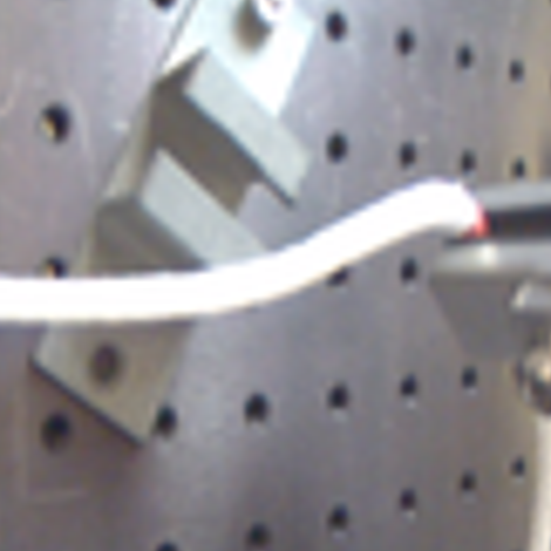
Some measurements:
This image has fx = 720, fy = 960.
**What distance is pixel (10,98) from the camera at?
[A] 0.068 metres [B] 0.140 metres**
B

**What distance is pixel (125,465) from the camera at?
[A] 0.106 metres [B] 0.154 metres**
B

**What distance is pixel (51,91) from the camera at?
[A] 0.144 metres [B] 0.083 metres [C] 0.251 metres [D] 0.048 metres**
A

**What distance is pixel (37,159) from the camera at?
[A] 0.227 metres [B] 0.143 metres [C] 0.360 metres**
B

**What distance is pixel (207,547) from the camera at?
[A] 0.078 metres [B] 0.165 metres**
B

**What distance is pixel (37,547) from the camera at?
[A] 0.143 metres [B] 0.291 metres**
A

